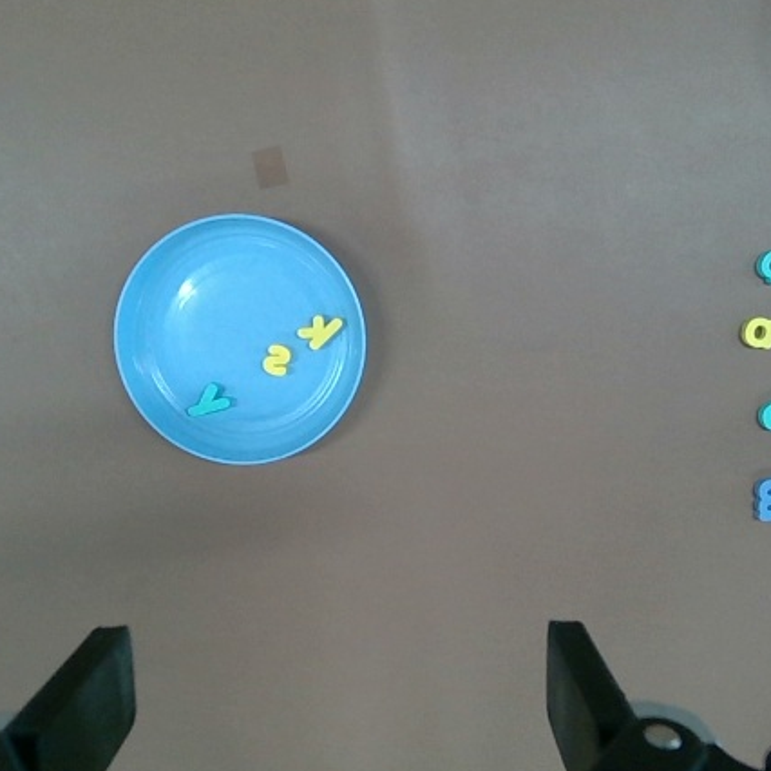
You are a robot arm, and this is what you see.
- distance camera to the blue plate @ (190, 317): 56.6 cm
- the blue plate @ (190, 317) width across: 19.8 cm
